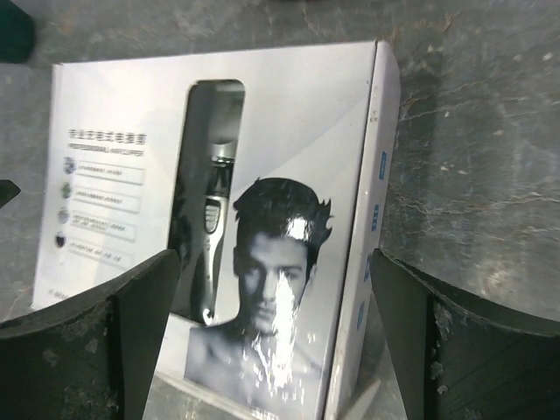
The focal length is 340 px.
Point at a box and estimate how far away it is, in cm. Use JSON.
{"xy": [289, 181], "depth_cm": 18.7}
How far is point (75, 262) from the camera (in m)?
0.27
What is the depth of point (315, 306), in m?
0.18
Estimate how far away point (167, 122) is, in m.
0.23
